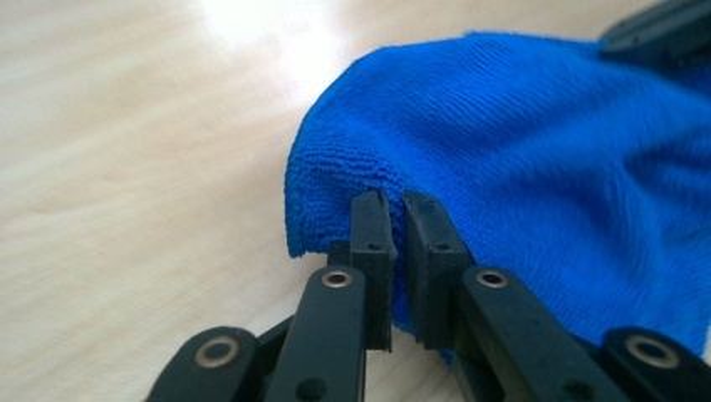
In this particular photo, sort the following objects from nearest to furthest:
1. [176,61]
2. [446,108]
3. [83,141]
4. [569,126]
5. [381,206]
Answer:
1. [381,206]
2. [446,108]
3. [569,126]
4. [83,141]
5. [176,61]

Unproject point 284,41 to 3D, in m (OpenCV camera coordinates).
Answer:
(-0.048, -0.107, 0.243)

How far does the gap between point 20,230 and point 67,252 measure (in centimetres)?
2.6

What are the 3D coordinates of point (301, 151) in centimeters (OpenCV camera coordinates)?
(-1.6, -1.4, 10.4)

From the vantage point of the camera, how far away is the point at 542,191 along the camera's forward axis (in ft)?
0.465

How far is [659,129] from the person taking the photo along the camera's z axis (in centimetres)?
12.9

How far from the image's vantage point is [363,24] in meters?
0.258

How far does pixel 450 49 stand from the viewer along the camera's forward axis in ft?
0.429

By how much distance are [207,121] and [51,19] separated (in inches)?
6.42

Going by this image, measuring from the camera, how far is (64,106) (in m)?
0.201

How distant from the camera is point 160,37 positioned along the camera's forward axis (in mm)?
242

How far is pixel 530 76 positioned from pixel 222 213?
0.141 m

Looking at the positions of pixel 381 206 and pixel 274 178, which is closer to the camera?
pixel 381 206

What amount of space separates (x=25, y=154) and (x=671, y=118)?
0.284 metres

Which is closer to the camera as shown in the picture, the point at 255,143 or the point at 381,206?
the point at 381,206

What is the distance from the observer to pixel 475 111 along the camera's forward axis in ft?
0.404

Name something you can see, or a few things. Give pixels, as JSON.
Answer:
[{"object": "cloth", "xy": [522, 168]}]

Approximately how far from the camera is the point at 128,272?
14.7cm
